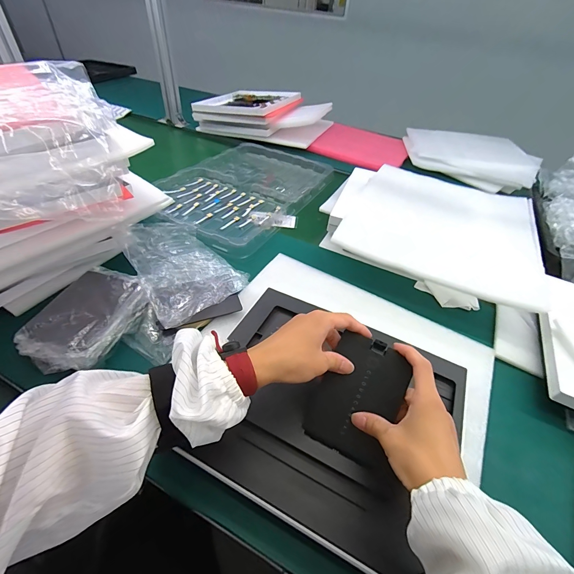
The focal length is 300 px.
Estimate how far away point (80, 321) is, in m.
0.391
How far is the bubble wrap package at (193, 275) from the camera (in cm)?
49.8
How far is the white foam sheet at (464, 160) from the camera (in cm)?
93.6
